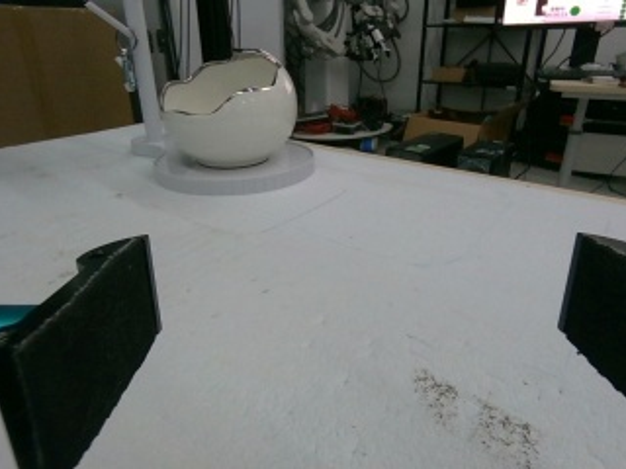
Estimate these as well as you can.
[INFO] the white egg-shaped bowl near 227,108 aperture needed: 12 centimeters
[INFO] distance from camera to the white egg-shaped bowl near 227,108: 37 centimeters
